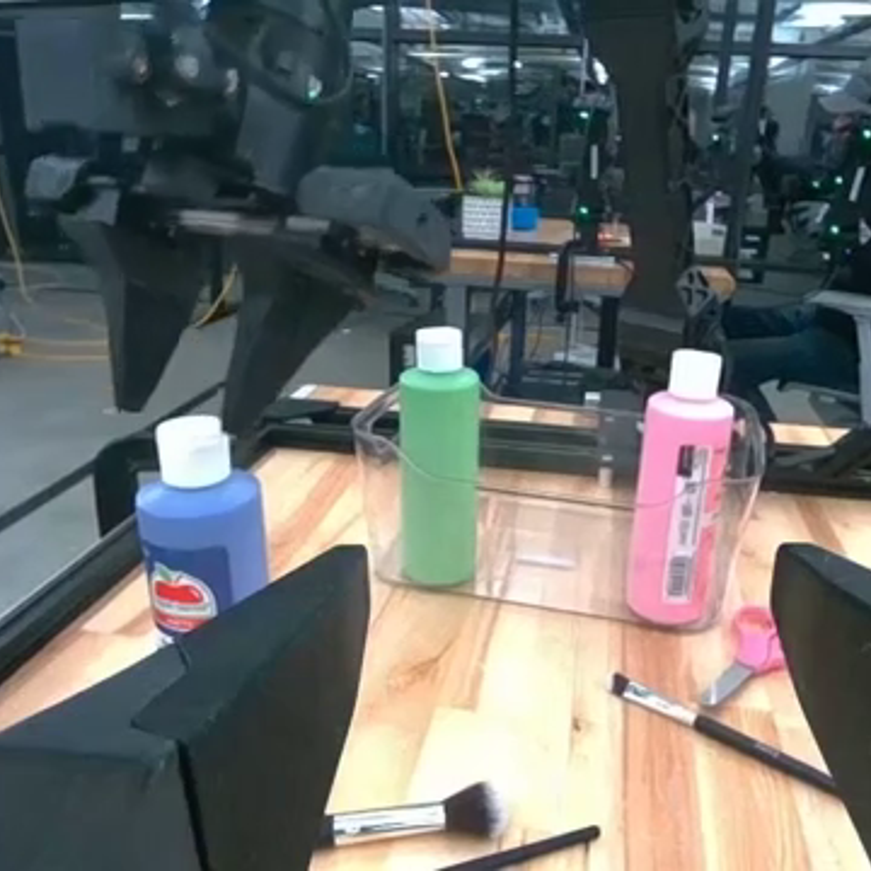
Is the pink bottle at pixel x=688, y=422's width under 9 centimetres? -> Yes.
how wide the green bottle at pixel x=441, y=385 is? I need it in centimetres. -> Just about 4.5 centimetres.
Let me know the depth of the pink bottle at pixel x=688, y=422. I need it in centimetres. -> Around 43.9 centimetres.
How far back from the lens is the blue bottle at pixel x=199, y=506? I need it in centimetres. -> Around 31.1 centimetres.
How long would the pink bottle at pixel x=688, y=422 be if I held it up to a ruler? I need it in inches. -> 6.5 inches.
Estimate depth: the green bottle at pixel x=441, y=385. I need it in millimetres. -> About 463 millimetres from the camera.
